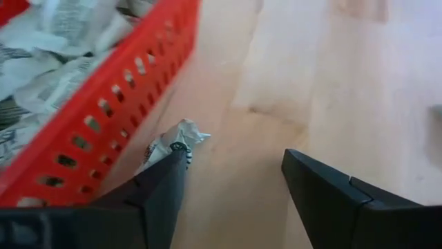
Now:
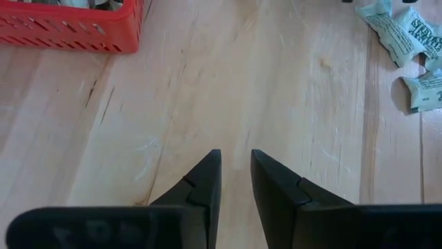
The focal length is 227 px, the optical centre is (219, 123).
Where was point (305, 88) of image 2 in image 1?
out of view
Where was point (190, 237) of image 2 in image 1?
on the gripper
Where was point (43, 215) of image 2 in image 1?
on the gripper
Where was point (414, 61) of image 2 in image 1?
out of view
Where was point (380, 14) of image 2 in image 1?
out of view
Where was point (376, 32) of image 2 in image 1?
out of view
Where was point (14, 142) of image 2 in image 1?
out of view
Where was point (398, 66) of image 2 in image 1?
out of view
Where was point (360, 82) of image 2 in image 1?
out of view
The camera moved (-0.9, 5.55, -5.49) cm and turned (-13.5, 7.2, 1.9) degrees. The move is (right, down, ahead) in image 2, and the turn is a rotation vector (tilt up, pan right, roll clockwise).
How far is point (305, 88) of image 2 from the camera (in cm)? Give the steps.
Same point in image 1: out of view, so can't triangulate
Depth ≈ 15.9 cm
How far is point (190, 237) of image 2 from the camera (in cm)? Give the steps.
Same point in image 1: it moves with the camera, so can't triangulate
Depth ≈ 3.7 cm
